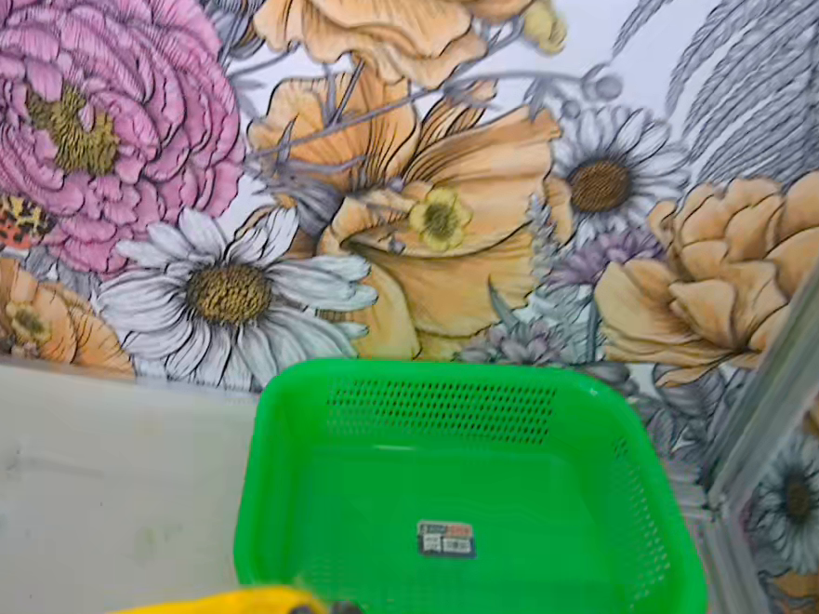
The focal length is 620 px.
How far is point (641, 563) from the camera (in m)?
0.549
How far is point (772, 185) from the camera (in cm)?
52.3
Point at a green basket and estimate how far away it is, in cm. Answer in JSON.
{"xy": [456, 495], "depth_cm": 64.8}
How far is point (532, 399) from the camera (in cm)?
65.9
